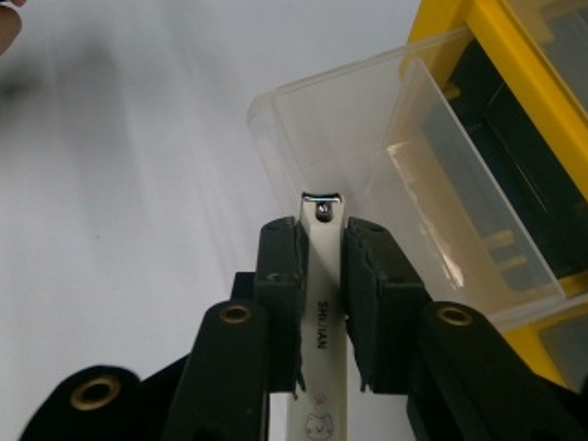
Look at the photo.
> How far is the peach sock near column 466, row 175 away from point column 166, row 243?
not in this picture
> Report the depth value at point column 127, row 326.
230 mm
